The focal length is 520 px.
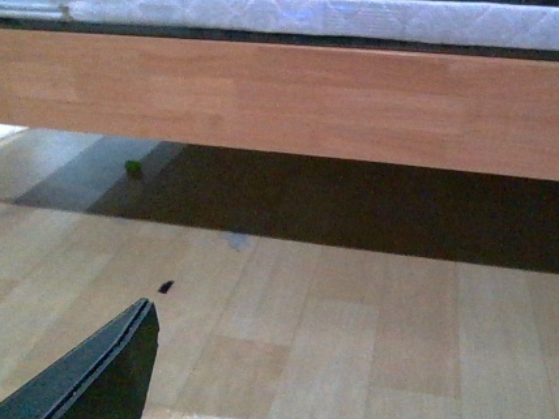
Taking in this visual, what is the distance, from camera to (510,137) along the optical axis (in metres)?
0.694

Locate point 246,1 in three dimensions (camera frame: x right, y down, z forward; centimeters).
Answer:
(-4.6, -29.4, 73.8)

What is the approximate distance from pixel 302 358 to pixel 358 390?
0.349 ft

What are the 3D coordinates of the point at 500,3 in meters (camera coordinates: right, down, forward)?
(0.290, -0.271, 0.649)

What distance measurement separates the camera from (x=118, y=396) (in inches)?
3.45

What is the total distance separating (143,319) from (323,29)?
0.690m

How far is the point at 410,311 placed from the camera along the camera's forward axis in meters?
0.891

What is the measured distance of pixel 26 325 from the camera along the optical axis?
0.913m

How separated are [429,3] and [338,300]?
0.515 m

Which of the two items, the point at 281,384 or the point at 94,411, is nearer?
the point at 94,411

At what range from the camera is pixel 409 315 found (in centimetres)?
88.6

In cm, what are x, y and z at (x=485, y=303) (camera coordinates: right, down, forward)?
(36.6, 16.8, 89.3)

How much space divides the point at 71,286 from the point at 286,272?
394 millimetres

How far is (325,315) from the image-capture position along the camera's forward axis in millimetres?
899

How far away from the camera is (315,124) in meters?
0.764

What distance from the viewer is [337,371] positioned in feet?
2.600

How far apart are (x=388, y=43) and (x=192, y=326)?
1.813 ft

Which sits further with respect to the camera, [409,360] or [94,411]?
[409,360]

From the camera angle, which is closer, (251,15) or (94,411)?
(94,411)

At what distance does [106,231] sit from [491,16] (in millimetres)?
856

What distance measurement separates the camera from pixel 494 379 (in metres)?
0.757
